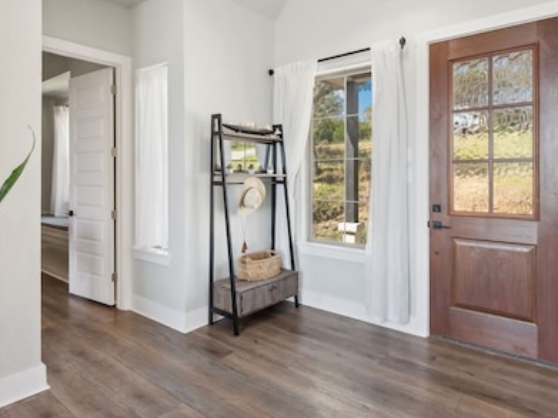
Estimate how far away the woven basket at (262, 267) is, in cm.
320.5
